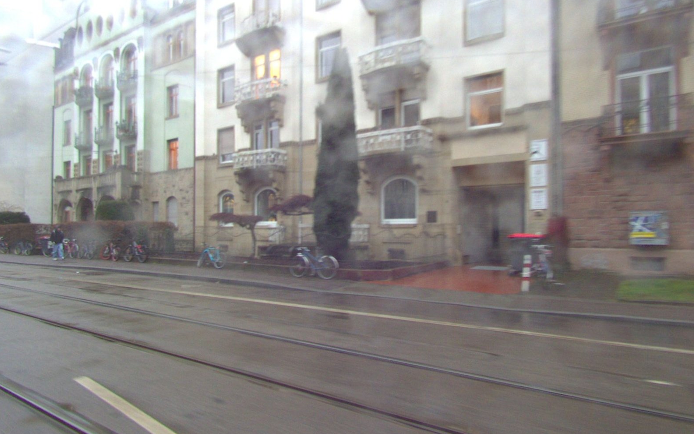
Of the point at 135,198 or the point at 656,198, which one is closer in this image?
the point at 656,198

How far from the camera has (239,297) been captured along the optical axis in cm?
1075

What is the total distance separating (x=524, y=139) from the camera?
1624 centimetres

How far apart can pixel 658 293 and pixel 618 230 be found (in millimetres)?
5275

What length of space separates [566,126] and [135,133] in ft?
85.4

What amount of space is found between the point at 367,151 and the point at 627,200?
31.7 feet

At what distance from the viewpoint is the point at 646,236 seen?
46.5ft

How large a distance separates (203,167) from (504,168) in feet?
55.8

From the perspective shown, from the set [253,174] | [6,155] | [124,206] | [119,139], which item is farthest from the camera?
[6,155]

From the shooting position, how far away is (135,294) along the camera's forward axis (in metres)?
10.6

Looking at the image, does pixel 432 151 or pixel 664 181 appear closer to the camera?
pixel 664 181

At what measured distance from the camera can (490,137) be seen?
55.4ft

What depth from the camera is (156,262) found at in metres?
18.6

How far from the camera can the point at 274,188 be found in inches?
863

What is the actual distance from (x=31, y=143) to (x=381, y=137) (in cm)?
3945

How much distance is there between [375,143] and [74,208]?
24253 millimetres

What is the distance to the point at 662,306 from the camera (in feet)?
30.3

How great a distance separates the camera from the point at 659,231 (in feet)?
45.8

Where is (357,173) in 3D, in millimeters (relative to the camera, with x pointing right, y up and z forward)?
(326, 1399, 14571)

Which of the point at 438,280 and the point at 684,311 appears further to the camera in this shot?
the point at 438,280

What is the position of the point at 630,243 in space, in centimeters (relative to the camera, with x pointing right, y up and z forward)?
(905, -82, 1465)

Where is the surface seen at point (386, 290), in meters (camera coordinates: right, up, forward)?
(1.05, -1.93, 11.95)

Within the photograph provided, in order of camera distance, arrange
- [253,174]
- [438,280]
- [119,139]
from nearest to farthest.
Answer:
[438,280] → [253,174] → [119,139]
